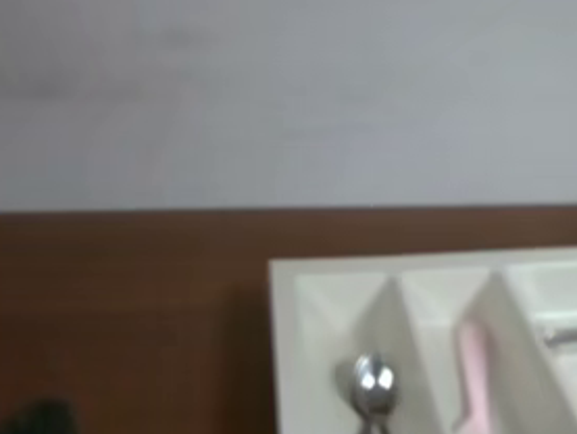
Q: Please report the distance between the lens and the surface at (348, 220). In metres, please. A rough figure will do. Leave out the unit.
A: 0.66
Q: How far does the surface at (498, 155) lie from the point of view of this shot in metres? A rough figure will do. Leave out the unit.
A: 0.66
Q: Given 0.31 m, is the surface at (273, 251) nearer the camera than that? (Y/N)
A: N
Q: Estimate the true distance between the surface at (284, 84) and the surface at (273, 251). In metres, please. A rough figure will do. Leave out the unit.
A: 0.15
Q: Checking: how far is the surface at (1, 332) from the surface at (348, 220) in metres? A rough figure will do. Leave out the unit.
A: 0.31
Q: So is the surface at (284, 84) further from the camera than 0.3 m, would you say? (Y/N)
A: Y
